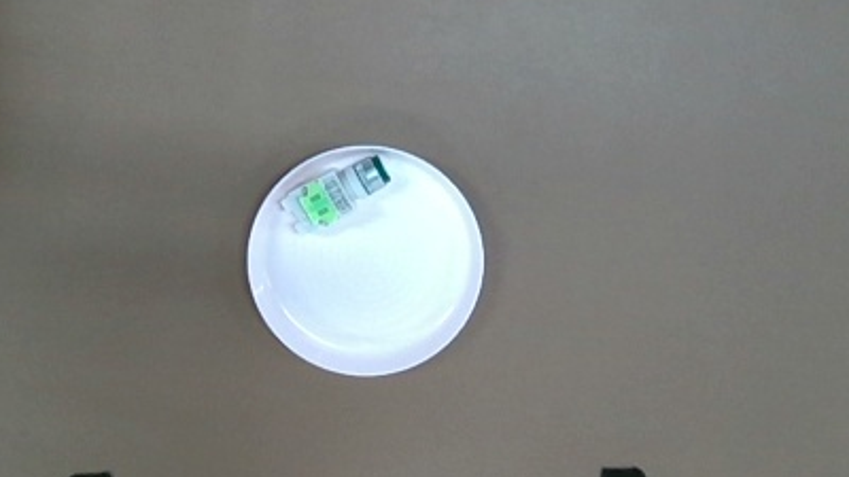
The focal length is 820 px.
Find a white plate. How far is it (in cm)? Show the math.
Location: (368, 295)
Endpoints: (249, 261), (482, 261)
Size in the image = 482 - 249 = 233 px
Physical size ~ 18.3 cm
Distance from the camera = focal length * physical size / size in the image = 820 * 18.3 / 233 = 64.4 cm
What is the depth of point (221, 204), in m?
0.652
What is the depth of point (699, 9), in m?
0.638
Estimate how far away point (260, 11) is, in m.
0.632
